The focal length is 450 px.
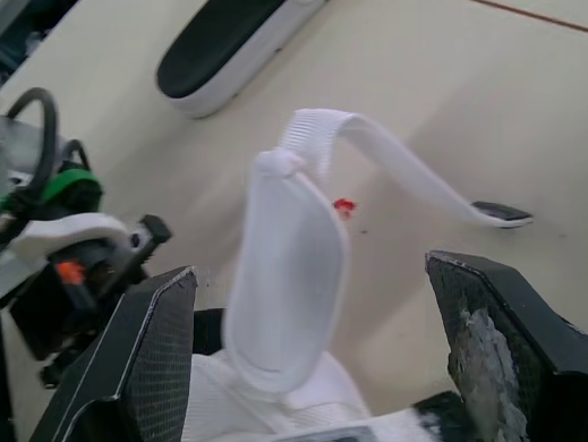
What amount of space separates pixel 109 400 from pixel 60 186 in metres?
0.177

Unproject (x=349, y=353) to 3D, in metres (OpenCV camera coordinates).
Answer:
(0.024, 0.058, 0.192)

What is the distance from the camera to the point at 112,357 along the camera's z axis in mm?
65

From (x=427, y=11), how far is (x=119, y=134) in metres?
0.267

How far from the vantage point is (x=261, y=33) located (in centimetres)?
30.7

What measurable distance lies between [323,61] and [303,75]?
0.053ft

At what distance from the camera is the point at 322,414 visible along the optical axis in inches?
6.41

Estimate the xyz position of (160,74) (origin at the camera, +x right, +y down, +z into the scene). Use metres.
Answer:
(-0.103, -0.113, 0.342)

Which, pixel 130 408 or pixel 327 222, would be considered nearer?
pixel 130 408

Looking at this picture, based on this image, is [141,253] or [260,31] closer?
[141,253]

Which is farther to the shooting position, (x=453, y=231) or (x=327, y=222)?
(x=453, y=231)

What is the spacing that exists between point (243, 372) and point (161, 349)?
0.283 feet

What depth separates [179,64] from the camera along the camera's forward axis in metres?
0.332

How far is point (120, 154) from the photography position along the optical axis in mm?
375

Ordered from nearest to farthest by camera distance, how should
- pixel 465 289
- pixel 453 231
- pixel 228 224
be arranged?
pixel 465 289, pixel 453 231, pixel 228 224

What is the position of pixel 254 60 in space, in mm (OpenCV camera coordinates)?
(-28, -113, 316)

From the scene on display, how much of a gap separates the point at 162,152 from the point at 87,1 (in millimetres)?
391

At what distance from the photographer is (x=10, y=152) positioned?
0.213 metres

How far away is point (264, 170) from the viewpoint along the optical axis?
5.87 inches

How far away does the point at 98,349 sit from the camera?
67 mm

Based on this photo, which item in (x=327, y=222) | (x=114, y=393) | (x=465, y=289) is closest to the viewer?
(x=114, y=393)

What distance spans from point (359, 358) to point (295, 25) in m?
0.236

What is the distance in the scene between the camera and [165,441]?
70mm
